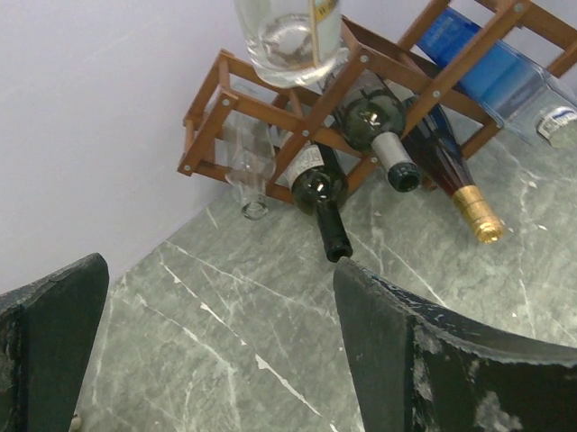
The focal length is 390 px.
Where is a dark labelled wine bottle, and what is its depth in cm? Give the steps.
Location: (316, 179)
Edges: (301, 211), (347, 192)
Span in the image = √((347 − 301)² + (211 − 192)²) = 50 px
Actual span ≈ 6.2 cm
Depth = focal length × actual span / span in the image = 390 × 6.2 / 50 = 48.4 cm
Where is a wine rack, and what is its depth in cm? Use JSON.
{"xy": [380, 56], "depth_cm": 41.9}
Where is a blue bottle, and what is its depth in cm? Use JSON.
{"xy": [532, 105], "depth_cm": 37.1}
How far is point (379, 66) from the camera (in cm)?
42.5
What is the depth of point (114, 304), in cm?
59.2
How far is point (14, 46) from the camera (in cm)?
43.7
